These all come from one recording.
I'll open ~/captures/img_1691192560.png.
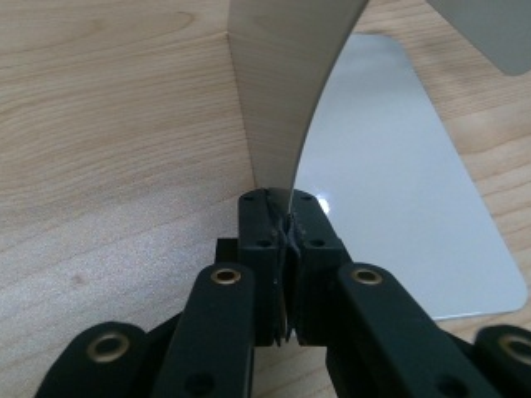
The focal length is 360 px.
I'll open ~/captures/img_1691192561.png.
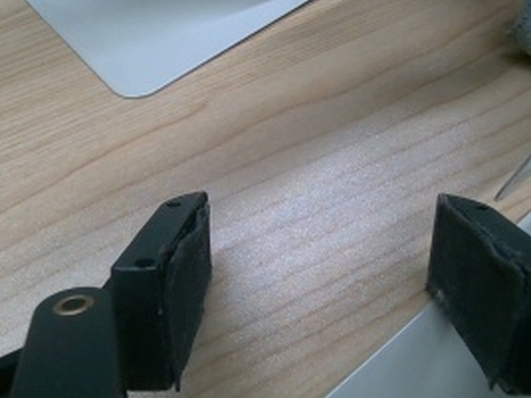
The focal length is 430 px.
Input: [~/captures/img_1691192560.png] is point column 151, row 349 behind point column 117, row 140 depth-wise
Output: No.
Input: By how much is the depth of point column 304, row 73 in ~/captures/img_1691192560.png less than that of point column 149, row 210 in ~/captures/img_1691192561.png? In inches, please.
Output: 1.6 inches.
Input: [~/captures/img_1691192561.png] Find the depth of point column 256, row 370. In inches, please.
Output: 3.8 inches.
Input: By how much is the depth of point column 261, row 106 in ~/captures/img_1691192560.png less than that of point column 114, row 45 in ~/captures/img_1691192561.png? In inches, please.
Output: 1.9 inches.
